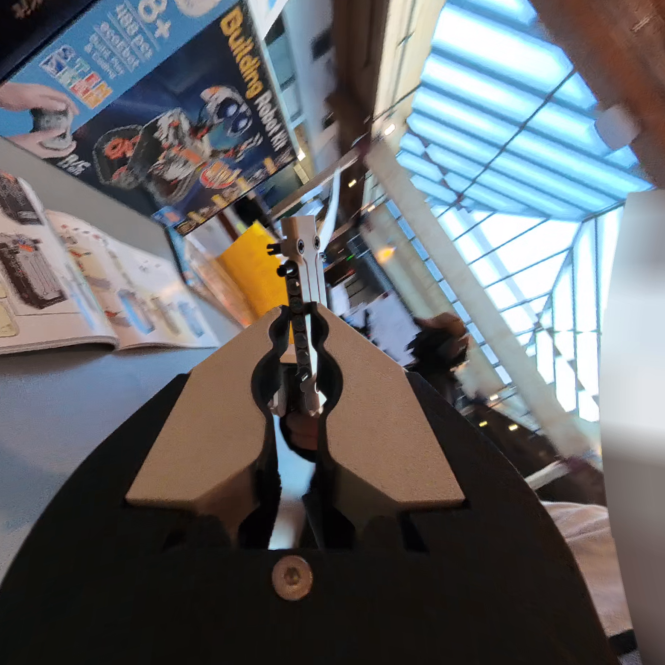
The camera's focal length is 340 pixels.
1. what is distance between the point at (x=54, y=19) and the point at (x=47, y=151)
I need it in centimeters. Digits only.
10.8
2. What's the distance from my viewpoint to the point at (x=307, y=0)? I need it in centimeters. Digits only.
483.1
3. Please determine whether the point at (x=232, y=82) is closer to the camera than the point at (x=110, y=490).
no
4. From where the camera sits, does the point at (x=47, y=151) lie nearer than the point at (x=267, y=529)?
no
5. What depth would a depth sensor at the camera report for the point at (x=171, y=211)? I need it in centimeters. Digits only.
45.4
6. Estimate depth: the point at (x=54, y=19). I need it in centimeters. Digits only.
21.2
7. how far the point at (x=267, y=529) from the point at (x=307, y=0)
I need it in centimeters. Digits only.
659.7
